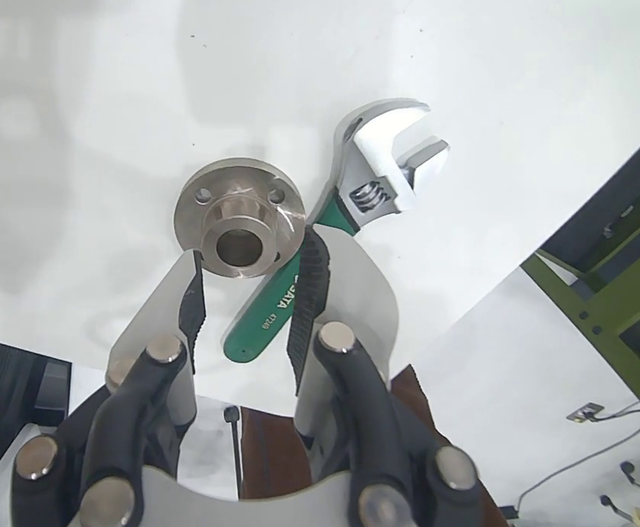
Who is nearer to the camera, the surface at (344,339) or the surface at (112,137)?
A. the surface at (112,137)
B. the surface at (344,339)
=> B
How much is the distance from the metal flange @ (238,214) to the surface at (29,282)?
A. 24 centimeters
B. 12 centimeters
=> B
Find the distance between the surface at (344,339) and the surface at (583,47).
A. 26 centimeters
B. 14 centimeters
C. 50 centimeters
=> B
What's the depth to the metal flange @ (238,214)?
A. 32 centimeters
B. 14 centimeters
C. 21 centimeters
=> B
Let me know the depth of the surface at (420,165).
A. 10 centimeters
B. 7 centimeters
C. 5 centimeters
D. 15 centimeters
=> D
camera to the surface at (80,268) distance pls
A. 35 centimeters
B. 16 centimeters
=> B
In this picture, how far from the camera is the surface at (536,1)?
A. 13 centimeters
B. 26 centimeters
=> A
